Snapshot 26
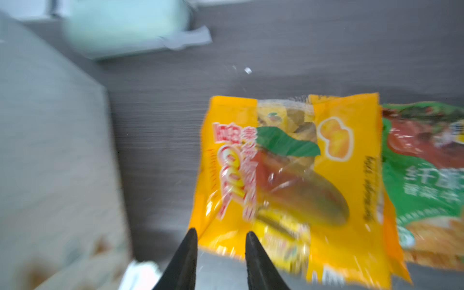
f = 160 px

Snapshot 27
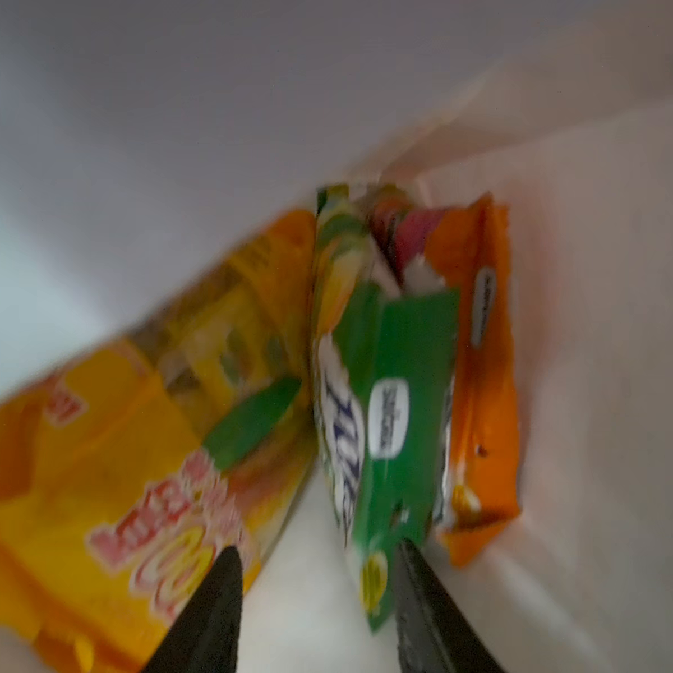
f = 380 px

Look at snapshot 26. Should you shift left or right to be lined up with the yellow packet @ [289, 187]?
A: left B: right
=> B
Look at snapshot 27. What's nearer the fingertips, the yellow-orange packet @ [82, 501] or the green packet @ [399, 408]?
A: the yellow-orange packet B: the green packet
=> B
